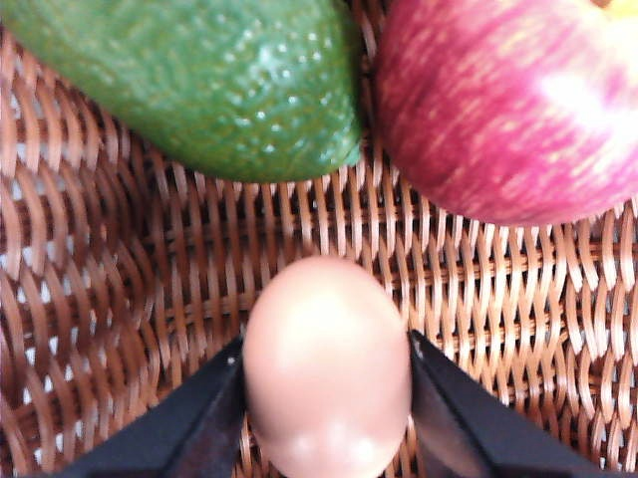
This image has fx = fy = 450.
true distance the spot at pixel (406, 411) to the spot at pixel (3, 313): 8.9 cm
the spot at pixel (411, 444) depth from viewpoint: 14.7 cm
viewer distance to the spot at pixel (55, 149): 10.5 cm
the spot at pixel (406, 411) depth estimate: 10.7 cm
